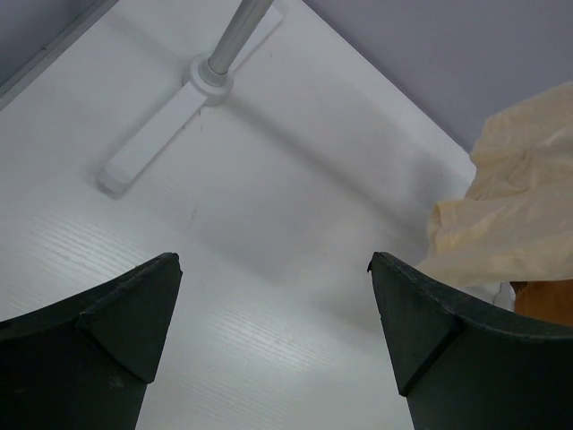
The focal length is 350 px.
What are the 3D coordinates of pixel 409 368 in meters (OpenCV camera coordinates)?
(0.037, 0.045, 0.106)

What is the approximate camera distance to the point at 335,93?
21.62 inches

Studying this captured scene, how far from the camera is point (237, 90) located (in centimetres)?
46.4

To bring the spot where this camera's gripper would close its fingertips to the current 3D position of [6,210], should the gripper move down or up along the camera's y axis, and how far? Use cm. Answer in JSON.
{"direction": "up", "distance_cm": 2.5}

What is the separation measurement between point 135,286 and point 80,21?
41.9 cm

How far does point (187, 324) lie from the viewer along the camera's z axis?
370mm

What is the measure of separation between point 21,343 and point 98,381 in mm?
30

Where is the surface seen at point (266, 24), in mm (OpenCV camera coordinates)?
(-32, -277, 493)

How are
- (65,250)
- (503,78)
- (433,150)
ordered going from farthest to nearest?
(433,150) → (503,78) → (65,250)

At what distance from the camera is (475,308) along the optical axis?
0.084 m

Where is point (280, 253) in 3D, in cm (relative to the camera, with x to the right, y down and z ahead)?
(-1.1, 4.1, 44.2)

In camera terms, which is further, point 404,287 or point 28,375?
point 404,287

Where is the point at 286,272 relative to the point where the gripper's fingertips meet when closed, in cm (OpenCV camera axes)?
(0.3, 5.0, 29.0)

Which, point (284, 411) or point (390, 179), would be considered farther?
point (390, 179)

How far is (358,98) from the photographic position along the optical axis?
0.571m

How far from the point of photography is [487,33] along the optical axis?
0.504 m

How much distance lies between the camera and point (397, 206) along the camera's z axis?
561mm

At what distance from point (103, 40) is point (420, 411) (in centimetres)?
46.0

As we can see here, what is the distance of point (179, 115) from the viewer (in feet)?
1.300

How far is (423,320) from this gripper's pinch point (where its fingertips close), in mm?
70

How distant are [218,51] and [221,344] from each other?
12.58 inches

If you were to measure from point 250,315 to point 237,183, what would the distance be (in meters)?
0.160

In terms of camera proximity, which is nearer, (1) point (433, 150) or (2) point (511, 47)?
(2) point (511, 47)

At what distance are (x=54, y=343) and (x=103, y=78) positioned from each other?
39.3 cm

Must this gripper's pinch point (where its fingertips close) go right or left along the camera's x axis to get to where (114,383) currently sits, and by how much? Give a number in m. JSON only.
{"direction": "left", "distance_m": 0.042}

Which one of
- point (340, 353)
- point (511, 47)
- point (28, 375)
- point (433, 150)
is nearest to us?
point (28, 375)

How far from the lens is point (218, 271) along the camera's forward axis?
39.8cm
